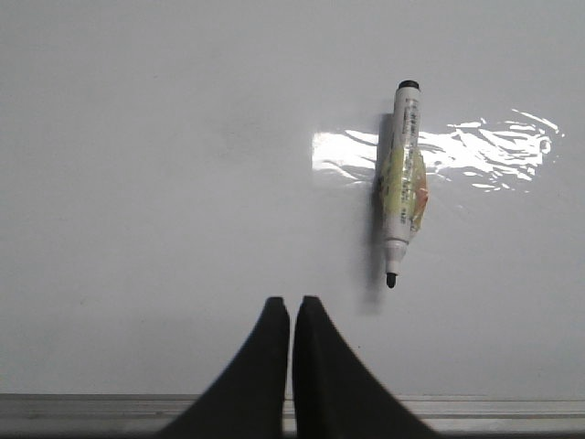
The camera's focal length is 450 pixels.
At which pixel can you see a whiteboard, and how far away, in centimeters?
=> column 164, row 183, 27.4cm
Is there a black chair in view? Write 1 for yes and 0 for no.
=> 0
